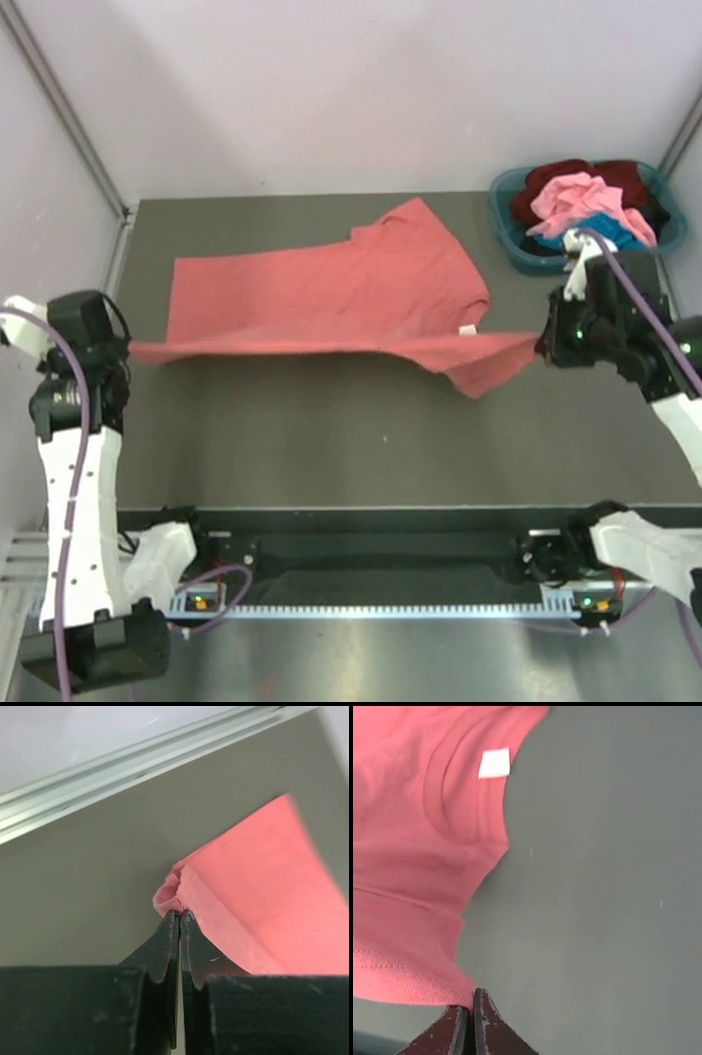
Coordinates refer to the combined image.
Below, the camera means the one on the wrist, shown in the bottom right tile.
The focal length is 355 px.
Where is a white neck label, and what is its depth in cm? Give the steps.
Location: (494, 763)
Endpoints: (480, 764), (509, 762)
Apparent span = √((509 - 480)² + (764 - 762)²) = 29 px
Real span ≈ 3.0 cm
Depth = focal length · real span / apparent span = 355 · 3.0 / 29 = 36.7 cm
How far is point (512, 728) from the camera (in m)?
0.36
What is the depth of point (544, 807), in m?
0.37
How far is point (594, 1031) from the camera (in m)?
0.39
